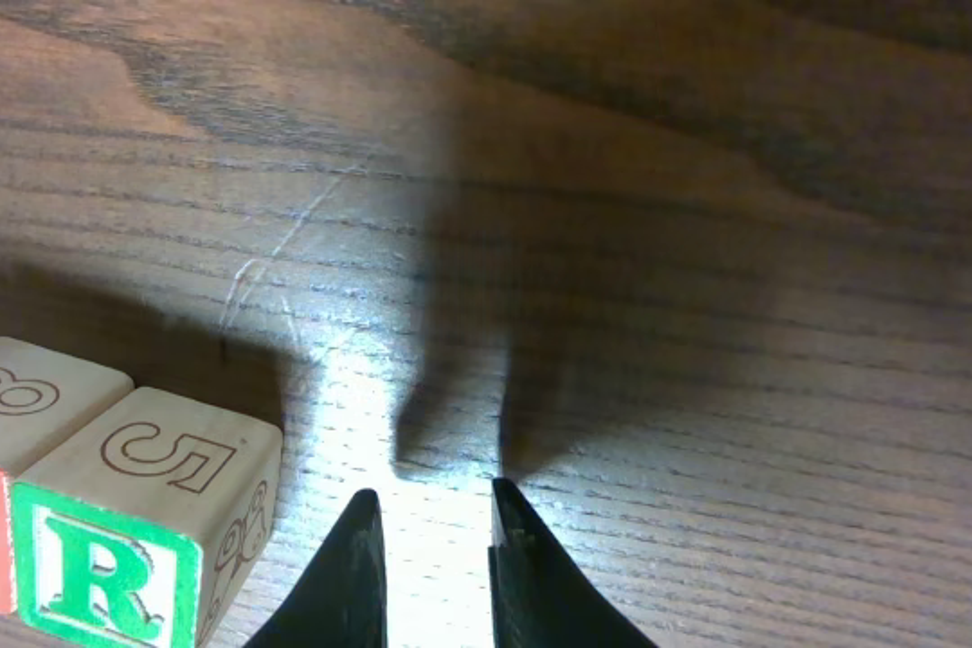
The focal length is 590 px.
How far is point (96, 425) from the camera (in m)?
0.095
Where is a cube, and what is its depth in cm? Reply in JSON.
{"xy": [143, 506], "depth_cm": 8.2}
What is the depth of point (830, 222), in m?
0.079
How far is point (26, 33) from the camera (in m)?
0.090
